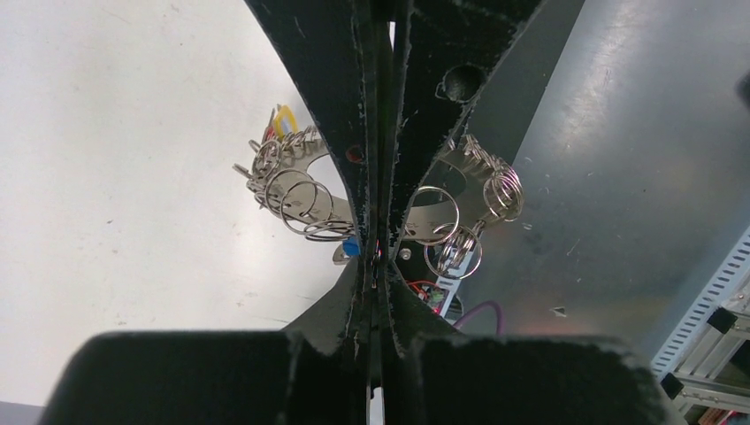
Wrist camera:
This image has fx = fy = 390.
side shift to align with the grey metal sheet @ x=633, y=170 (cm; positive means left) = -28.7
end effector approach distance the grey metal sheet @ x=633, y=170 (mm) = 236
